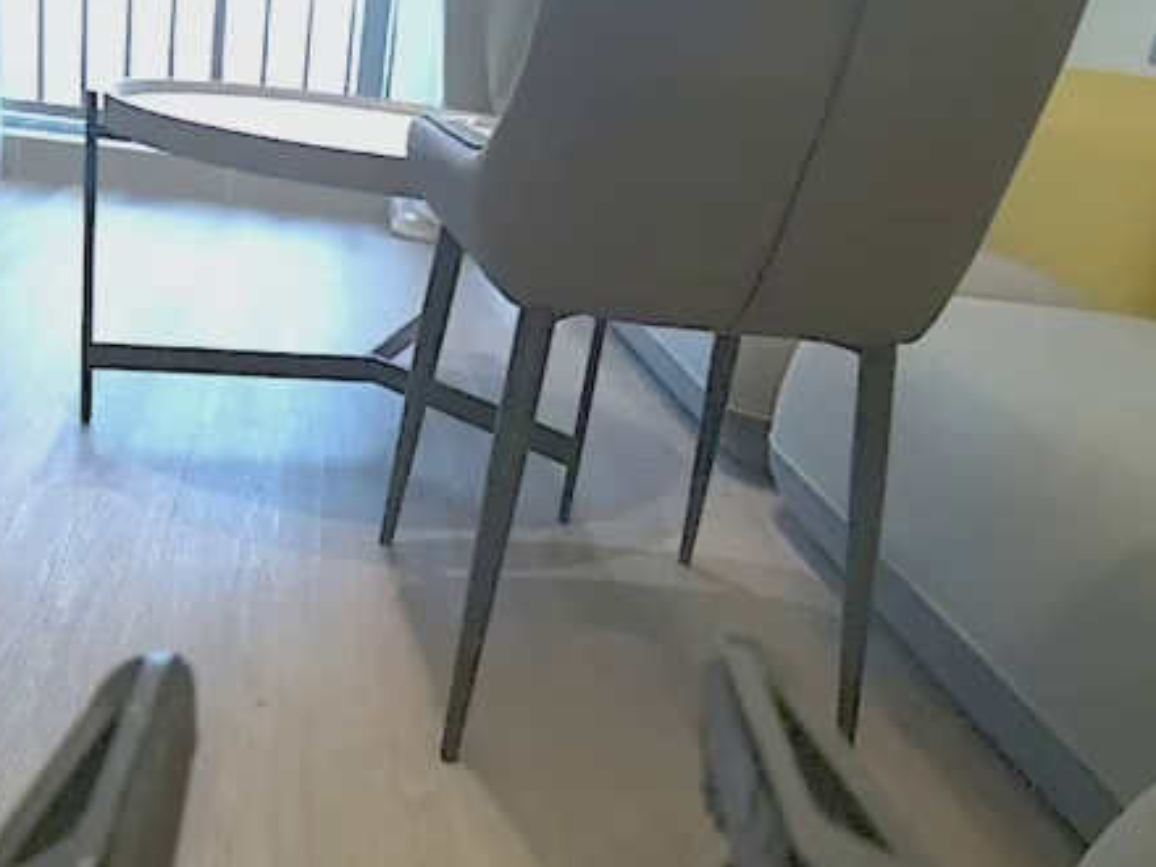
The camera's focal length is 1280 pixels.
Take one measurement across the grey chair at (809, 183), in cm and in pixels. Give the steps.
Actual size ~ 40.7 cm
Endpoints: (516, 88), (978, 239)
Apparent size = sqrt((978 - 516)**2 + (239 - 88)**2) = 486 px
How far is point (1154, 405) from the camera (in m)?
1.28
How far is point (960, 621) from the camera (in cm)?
132.1
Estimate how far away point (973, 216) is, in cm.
106.5
